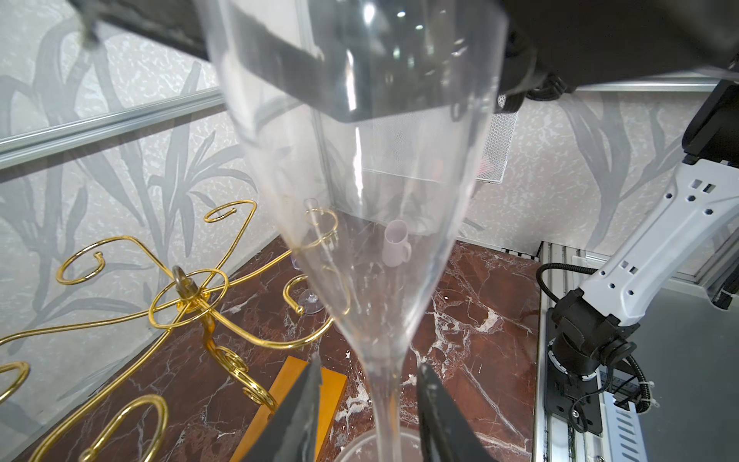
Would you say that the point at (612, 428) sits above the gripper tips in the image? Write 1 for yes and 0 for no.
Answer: 0
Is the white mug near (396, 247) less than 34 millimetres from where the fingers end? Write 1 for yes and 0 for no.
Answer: 0
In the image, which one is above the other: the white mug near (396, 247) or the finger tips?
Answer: the white mug near (396, 247)
